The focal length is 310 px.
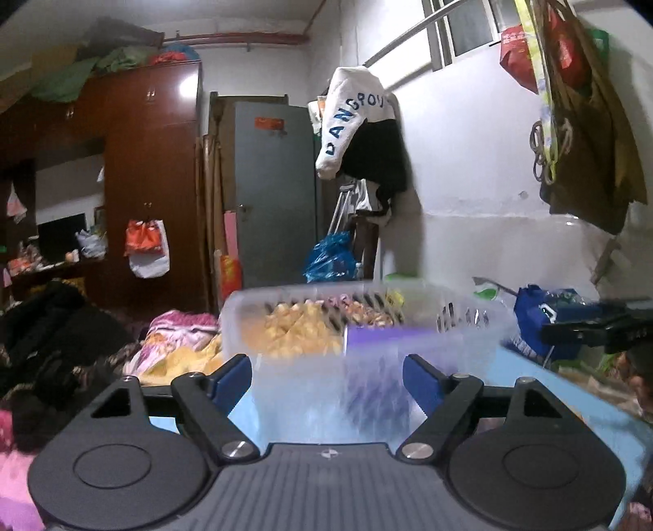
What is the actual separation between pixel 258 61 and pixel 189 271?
2.277 metres

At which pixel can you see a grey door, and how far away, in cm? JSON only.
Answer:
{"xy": [273, 196], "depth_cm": 265.4}

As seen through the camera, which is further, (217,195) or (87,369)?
(217,195)

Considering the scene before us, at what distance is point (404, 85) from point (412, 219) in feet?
2.421

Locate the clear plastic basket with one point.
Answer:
[469, 322]

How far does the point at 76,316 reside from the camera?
3.026 ft

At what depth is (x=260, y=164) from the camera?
99.82 inches

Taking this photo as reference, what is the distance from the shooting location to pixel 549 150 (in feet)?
1.526

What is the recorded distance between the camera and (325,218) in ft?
9.349

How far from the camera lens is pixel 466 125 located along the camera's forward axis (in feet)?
3.285

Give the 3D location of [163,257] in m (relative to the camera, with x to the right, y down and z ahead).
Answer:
(-1.260, -0.259, 2.097)

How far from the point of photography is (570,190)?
482 millimetres

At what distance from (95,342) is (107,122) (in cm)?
195.8

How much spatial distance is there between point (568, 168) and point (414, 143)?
3.254 ft

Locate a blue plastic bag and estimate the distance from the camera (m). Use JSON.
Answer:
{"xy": [330, 257], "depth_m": 1.782}

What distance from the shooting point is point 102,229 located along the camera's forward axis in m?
2.135

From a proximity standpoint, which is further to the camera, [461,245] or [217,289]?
[217,289]

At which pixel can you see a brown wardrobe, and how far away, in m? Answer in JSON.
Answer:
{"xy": [155, 163], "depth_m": 1.957}

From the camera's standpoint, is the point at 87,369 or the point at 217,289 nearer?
the point at 87,369

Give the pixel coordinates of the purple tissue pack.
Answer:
(388, 339)

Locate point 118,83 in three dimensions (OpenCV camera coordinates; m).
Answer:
(-1.723, -1.714, 1.620)

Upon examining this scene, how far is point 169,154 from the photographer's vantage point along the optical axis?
6.495ft
